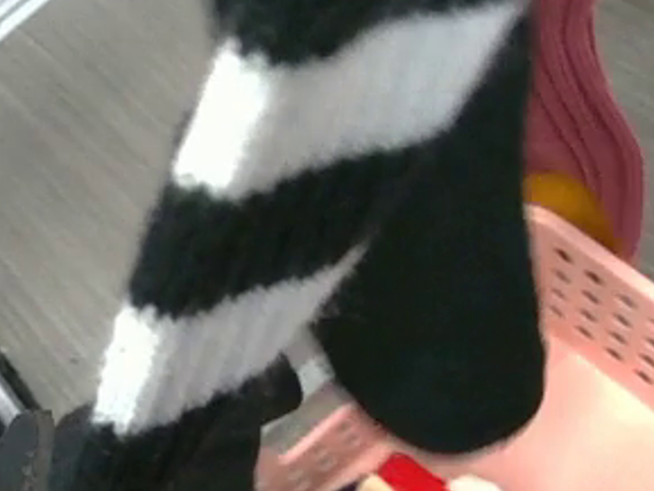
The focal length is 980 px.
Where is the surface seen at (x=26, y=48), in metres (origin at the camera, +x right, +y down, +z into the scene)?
(-0.199, -0.133, 0.638)

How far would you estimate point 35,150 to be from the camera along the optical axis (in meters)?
0.59

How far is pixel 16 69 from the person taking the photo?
630 mm

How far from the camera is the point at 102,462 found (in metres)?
0.07

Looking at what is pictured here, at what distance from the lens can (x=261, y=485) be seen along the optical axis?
1.351 ft

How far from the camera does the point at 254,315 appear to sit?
0.07 metres

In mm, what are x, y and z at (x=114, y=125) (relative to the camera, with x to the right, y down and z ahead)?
(-129, -73, 590)

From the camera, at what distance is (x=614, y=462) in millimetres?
442

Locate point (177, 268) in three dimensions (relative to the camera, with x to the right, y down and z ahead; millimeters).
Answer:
(-9, 1, 58)

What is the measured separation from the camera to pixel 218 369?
7.1cm

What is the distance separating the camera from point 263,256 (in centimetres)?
6.5

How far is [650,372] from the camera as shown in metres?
0.43
